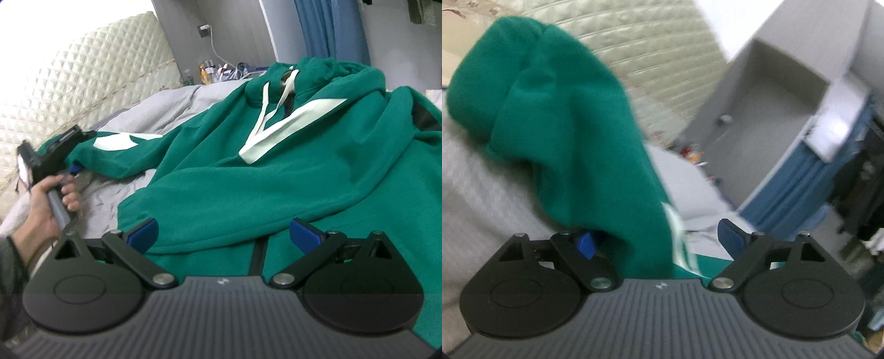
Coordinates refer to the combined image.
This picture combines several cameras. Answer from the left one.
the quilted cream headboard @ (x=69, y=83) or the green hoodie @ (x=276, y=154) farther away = quilted cream headboard
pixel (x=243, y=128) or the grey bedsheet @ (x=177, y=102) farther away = grey bedsheet @ (x=177, y=102)
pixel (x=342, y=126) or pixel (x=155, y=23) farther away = pixel (x=155, y=23)
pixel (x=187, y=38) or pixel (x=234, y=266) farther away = pixel (x=187, y=38)
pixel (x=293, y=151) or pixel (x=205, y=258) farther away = pixel (x=293, y=151)
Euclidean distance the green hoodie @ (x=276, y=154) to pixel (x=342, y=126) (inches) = 4.1
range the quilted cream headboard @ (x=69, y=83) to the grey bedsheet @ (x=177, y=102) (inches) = 20.2
